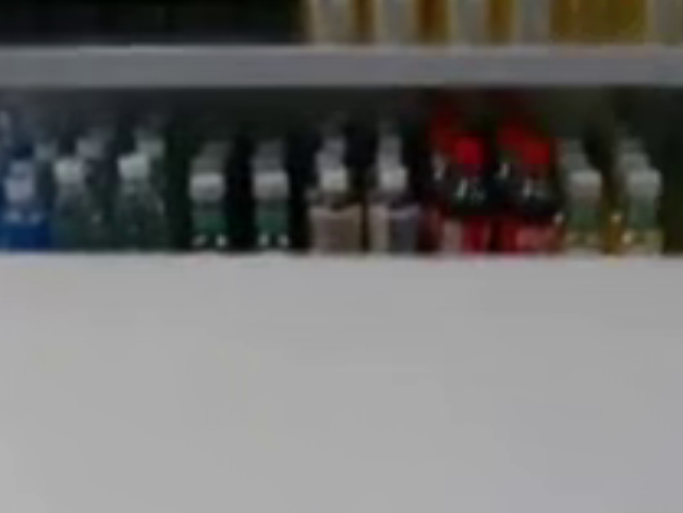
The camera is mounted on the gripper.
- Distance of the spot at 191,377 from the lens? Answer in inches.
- 13.2 in.
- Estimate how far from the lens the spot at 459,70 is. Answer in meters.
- 1.152 m.
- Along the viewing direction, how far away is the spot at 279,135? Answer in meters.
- 1.407 m.
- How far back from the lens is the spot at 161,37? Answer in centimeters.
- 116.5 cm.
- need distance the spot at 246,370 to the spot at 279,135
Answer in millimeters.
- 1085 mm.
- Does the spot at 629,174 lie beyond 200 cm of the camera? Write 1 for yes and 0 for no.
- 0
